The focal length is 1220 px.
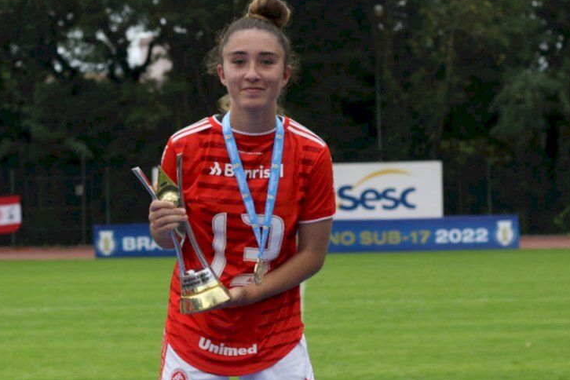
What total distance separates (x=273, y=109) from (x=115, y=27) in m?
36.1

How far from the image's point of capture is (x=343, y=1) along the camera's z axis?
39871mm

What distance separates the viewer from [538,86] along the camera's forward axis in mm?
38117

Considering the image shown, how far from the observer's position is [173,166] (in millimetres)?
4462

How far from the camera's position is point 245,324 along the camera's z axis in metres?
4.49

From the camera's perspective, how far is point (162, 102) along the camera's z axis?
1563 inches

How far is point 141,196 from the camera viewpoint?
3863 cm

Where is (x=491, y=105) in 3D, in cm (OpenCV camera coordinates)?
(676, -277, 4021)

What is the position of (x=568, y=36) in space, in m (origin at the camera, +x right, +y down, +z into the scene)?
(9.53, -5.15, 41.22)

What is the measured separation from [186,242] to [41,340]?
9525 millimetres

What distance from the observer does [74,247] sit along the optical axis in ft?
124

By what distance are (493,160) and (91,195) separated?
42.8 feet

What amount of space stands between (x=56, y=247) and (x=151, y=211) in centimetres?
3394

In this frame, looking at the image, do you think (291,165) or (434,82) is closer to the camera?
(291,165)

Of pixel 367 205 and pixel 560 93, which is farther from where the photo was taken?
pixel 560 93

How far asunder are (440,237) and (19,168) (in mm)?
14433

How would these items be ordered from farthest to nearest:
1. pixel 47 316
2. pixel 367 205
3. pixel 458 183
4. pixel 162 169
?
pixel 458 183 → pixel 367 205 → pixel 47 316 → pixel 162 169

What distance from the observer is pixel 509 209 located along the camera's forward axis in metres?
38.4

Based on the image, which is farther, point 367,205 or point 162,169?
point 367,205

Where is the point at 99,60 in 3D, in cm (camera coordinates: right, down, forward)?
(-614, -427, 4017)

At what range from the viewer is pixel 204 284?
426 cm

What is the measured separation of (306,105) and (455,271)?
702 inches

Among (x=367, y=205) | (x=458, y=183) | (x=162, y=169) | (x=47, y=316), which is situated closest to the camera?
(x=162, y=169)
